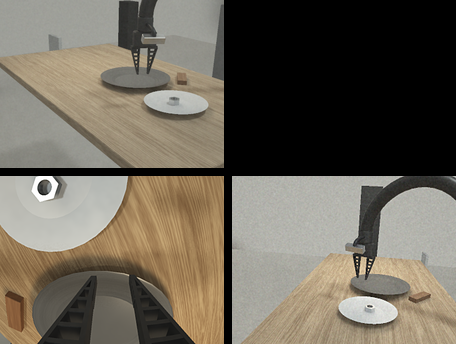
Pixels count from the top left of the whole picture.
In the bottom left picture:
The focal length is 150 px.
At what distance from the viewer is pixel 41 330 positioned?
26.4cm

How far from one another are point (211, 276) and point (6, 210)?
0.36 meters

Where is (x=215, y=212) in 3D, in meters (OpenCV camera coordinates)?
(0.165, -0.072, 0.191)

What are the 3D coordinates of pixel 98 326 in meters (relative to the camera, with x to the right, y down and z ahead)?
(-0.027, 0.132, 0.276)

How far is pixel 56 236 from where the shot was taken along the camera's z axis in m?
0.19

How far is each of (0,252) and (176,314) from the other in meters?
0.35

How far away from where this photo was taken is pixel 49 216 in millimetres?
187

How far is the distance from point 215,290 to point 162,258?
0.510ft

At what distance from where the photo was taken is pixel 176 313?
0.27 meters

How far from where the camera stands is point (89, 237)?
0.612 ft

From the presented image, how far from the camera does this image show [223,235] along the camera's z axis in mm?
207

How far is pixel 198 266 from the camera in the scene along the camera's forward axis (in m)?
0.23

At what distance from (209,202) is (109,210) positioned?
0.16 meters

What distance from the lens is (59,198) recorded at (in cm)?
17.8
